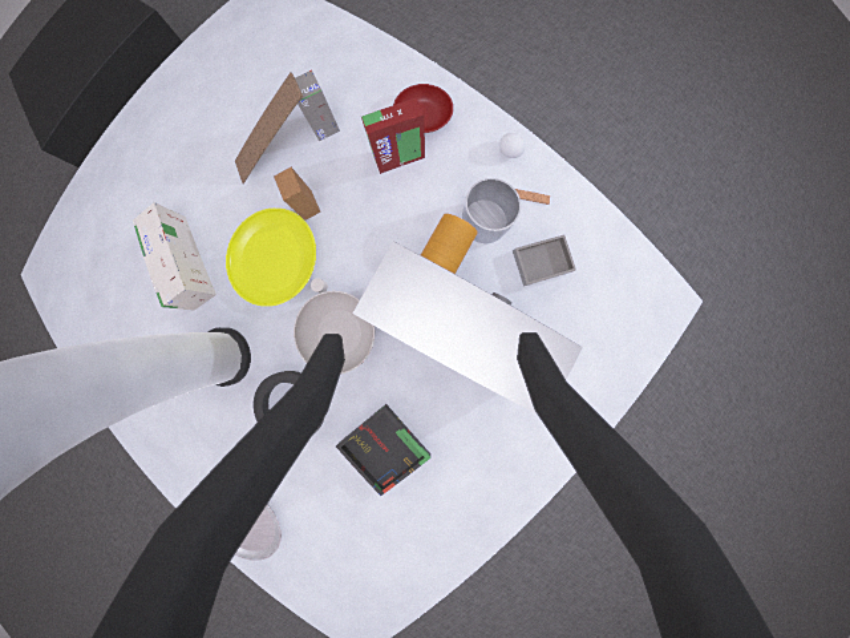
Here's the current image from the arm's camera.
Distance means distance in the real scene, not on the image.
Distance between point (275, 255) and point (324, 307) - 4.4 inches
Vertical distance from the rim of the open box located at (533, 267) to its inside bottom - 0.7 inches
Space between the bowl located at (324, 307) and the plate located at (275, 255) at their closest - 1.1 inches
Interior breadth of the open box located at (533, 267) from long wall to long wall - 1.9 inches
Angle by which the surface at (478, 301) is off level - 0 deg
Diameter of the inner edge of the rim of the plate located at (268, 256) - 5.6 inches
